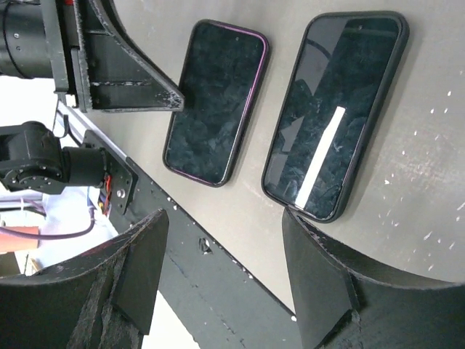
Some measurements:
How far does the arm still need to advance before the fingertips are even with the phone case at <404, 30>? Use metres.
I'd say 0.104 m.
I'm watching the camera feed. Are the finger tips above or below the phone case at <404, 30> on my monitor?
The finger tips appear below the phone case at <404, 30> in the image.
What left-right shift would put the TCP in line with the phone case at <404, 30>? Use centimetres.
Should be 11.3 cm right.
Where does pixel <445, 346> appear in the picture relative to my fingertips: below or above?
In the picture, pixel <445, 346> is below the fingertips.
